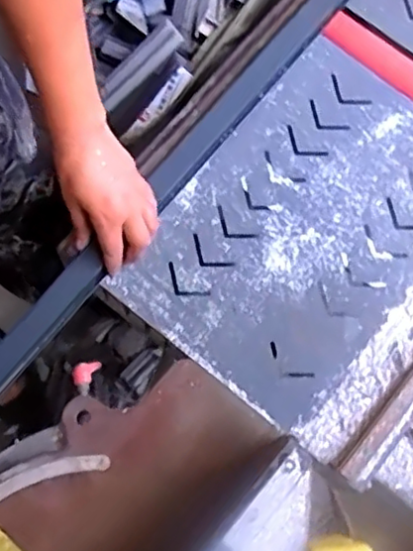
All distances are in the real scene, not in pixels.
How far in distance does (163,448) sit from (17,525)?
166mm

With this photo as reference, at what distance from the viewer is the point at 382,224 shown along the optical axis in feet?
2.404

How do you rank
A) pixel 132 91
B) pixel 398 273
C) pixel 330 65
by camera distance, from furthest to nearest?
pixel 132 91
pixel 330 65
pixel 398 273

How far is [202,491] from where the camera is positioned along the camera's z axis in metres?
0.613

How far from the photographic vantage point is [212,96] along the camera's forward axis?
77.7 cm

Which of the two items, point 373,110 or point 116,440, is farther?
point 373,110

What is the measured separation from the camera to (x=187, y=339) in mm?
670

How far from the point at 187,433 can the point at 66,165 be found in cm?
28.8

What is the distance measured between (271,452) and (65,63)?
0.402 meters

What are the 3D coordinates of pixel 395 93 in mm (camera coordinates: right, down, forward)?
(221, -211, 787)

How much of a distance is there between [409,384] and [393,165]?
10.13 inches

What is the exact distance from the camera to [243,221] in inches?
28.33

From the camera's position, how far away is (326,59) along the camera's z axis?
79.3cm

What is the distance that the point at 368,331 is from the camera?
2.261 feet

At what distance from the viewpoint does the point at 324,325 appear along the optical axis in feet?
2.264

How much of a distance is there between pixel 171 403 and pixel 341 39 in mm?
486

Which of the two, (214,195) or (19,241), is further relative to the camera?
(19,241)

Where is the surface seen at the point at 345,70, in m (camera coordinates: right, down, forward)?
(0.162, -0.239, 0.791)

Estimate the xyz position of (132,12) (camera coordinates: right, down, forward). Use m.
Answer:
(-0.099, -0.341, 0.866)

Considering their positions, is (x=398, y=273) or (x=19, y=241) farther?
(x=19, y=241)

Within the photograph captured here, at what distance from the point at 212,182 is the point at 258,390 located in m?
0.240

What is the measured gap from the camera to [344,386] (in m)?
0.668

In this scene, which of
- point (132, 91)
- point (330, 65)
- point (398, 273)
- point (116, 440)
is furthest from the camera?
point (132, 91)
